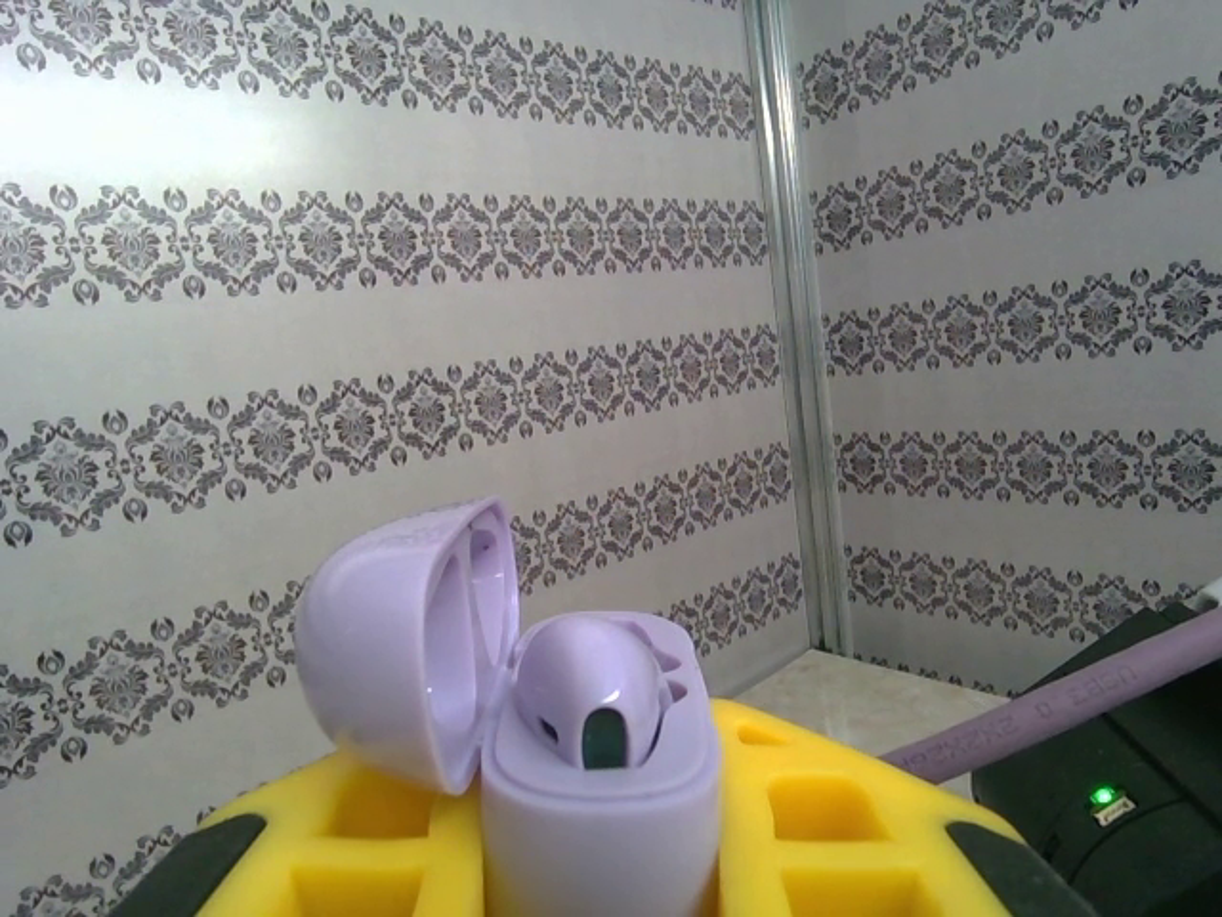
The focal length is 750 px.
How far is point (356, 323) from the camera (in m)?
0.555
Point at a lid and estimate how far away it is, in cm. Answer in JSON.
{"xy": [405, 639], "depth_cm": 5.9}
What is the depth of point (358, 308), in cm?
55.6
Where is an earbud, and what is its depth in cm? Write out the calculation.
Position in the image: (592, 696)
Edge pixels: (518, 668), (661, 716)
Span in the image = √((661 - 518)² + (716 - 668)²) = 151 px
Actual span ≈ 1.3 cm
Distance = focal length × actual span / span in the image = 750 × 1.3 / 151 = 6.5 cm
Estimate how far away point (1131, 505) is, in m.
0.644
